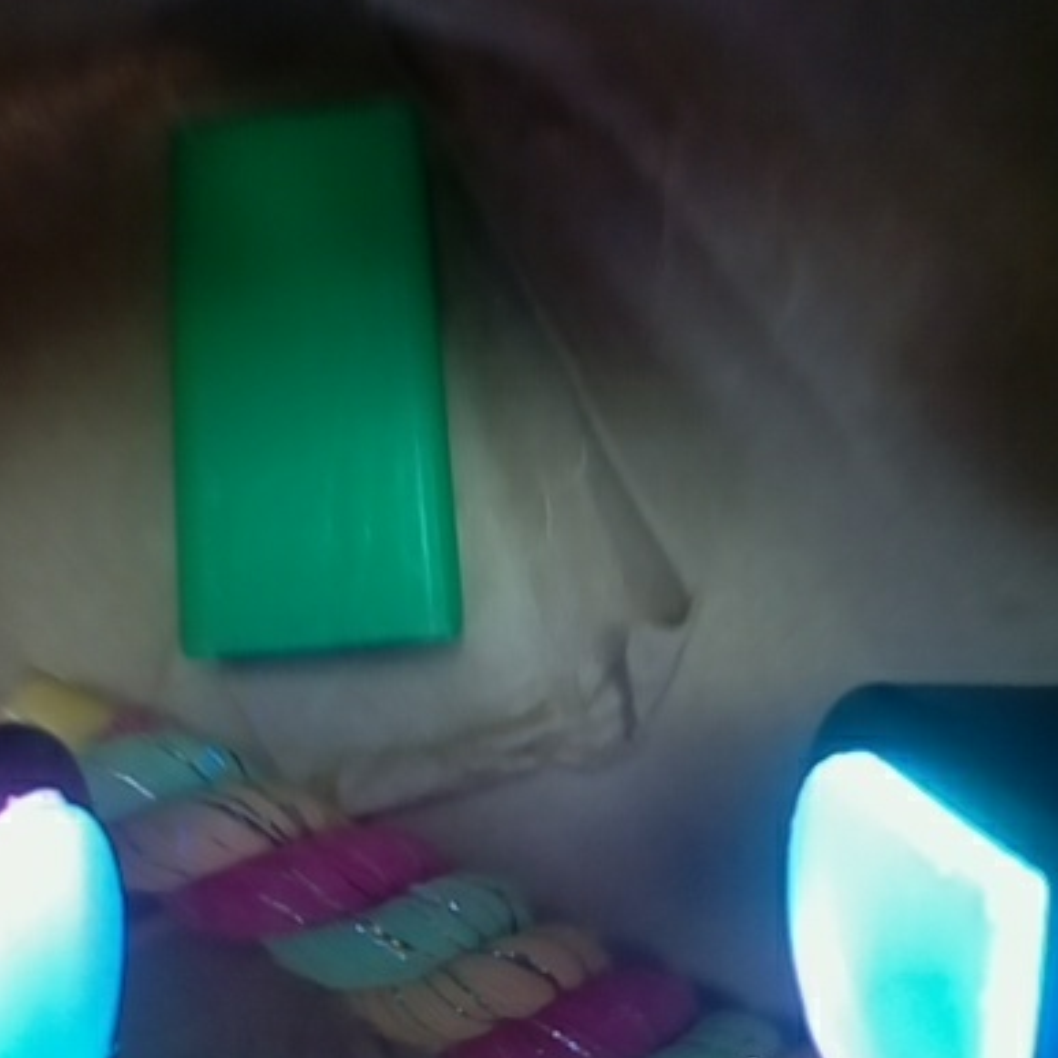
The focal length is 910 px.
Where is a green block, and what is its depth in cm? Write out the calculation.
Position in the image: (313, 416)
Endpoints: (285, 114), (323, 649)
Apparent size = √((323 − 285)² + (649 − 114)²) = 536 px
Actual size ≈ 6.0 cm
Distance from the camera = focal length × actual size / apparent size = 910 × 6.0 / 536 = 10.2 cm
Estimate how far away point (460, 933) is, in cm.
8.6
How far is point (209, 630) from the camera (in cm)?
9.3
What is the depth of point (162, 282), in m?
0.115
